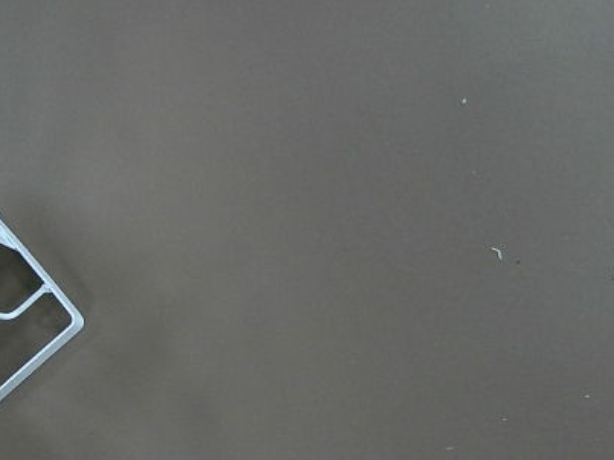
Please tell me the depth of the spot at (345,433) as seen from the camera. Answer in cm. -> 36.0
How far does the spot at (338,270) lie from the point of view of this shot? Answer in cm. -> 38.1
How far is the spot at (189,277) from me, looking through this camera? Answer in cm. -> 38.3
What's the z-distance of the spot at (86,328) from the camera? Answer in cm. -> 37.9
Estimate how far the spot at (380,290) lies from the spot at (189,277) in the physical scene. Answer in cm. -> 10.3
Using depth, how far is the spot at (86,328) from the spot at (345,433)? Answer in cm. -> 15.0
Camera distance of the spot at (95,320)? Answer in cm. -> 38.0
